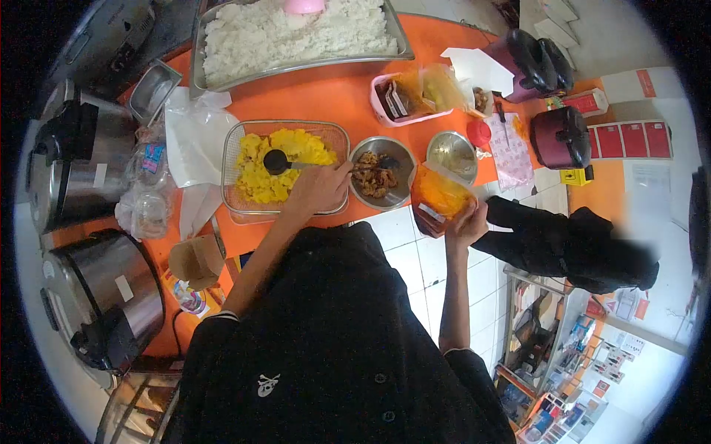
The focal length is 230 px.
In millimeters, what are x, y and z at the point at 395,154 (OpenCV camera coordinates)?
(91, -179, 569)

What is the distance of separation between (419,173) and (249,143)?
1.312 feet

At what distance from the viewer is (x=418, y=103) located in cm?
49.3

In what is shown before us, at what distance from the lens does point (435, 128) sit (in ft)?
1.985

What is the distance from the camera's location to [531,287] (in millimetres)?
1729

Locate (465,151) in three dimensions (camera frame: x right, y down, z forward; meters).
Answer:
(0.306, -0.211, 0.589)

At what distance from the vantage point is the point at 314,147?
0.512m

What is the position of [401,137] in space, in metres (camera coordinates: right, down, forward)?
(0.114, -0.240, 0.595)

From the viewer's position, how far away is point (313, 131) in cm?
50.2

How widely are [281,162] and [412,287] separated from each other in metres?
1.458

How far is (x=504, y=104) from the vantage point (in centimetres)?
65.3

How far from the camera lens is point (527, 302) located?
69.50 inches

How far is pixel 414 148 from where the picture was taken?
0.596 meters

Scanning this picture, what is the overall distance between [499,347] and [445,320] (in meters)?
2.526

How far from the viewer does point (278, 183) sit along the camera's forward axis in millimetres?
511

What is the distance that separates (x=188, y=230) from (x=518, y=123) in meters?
1.210

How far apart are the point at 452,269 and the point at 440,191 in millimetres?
155
